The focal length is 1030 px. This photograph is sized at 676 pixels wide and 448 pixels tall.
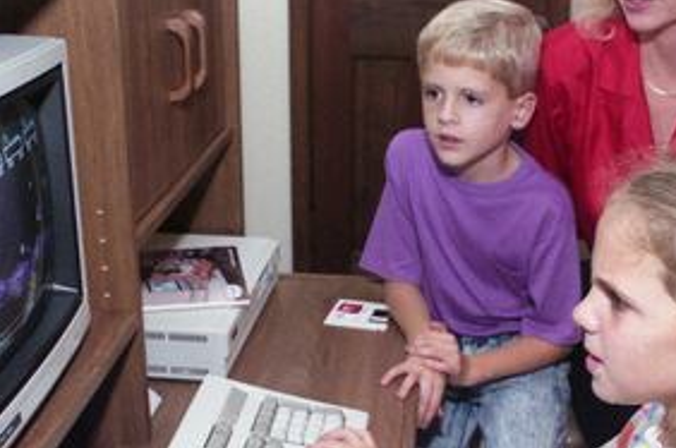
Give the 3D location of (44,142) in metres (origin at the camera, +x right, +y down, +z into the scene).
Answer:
(-0.29, -0.08, 1.05)

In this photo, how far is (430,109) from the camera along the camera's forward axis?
1600 mm

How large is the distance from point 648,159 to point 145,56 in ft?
1.94

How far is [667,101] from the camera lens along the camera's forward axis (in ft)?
5.46

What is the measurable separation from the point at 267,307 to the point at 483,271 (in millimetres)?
355

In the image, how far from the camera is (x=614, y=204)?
1.00 meters

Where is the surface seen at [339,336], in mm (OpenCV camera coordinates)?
(3, 173, 1579)

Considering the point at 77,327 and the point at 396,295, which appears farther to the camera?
the point at 396,295

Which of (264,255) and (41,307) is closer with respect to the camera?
(41,307)

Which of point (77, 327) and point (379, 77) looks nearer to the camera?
point (77, 327)

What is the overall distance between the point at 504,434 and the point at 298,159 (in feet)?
4.33

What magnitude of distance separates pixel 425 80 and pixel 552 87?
9.5 inches

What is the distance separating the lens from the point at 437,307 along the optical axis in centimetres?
169

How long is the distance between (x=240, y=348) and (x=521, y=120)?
57 centimetres

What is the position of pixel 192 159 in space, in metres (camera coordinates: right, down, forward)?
(-0.21, -0.09, 1.51)

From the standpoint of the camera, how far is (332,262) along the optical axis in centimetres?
288

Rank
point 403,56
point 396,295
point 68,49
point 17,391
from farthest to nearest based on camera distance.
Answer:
point 403,56, point 396,295, point 68,49, point 17,391

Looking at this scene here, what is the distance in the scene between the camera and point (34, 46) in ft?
3.27

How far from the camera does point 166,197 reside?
1.35 metres

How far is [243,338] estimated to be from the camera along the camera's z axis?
5.01 feet

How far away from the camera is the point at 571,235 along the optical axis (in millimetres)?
1577

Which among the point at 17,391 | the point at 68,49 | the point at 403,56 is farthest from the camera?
the point at 403,56

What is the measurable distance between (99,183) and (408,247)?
0.65m
